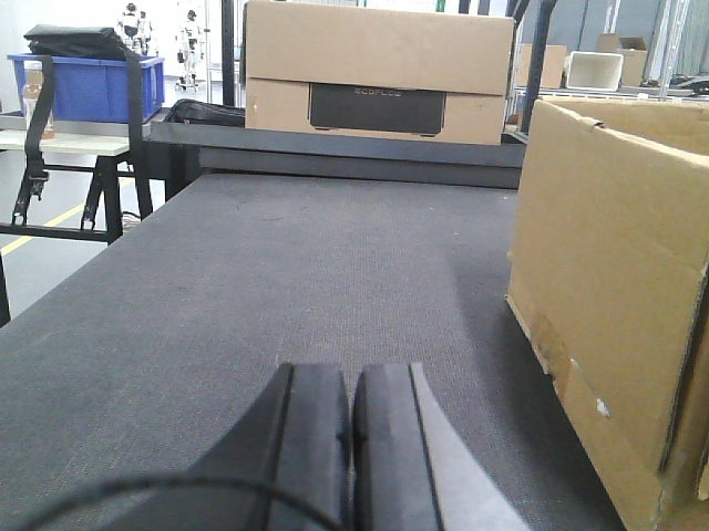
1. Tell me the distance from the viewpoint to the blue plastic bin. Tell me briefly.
That's 1296 millimeters.
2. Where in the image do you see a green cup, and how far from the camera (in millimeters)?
No green cup in view, so I can't say.
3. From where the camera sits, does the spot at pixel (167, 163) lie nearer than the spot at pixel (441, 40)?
No
